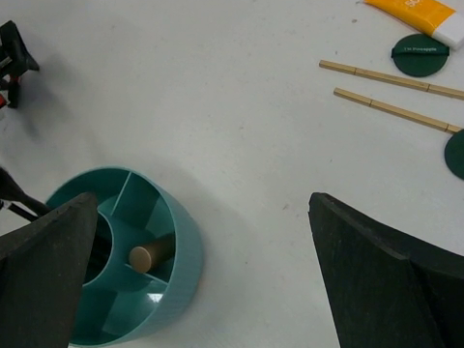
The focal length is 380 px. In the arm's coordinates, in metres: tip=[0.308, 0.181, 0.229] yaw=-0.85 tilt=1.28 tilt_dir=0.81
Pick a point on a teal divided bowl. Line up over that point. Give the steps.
Teal divided bowl: at (127, 304)
Spot straight below the gripper: (275, 268)
Offset right in the picture ≈ -0.142 m
Offset up in the picture ≈ -0.031 m
Picture right, in the arm's axes = (cos(yaw), sin(yaw)) = (cos(-0.85), sin(-0.85)) = (0.660, -0.751)
Picture up, in the arm's axes = (-sin(yaw), cos(yaw)) = (0.751, 0.660)
Move = offset right × picture right + offset up × picture up = -0.142 × (0.660, -0.751) + (-0.031) × (0.751, 0.660) = (-0.117, 0.086) m
Goal = tip + move = (0.308, 0.181) + (-0.117, 0.086) = (0.191, 0.267) m
Length of the move = √((-0.117)² + 0.086²) = 0.145 m
Lined up before the move (within 0.02 m)? 0.145 ≥ 0.02, so no
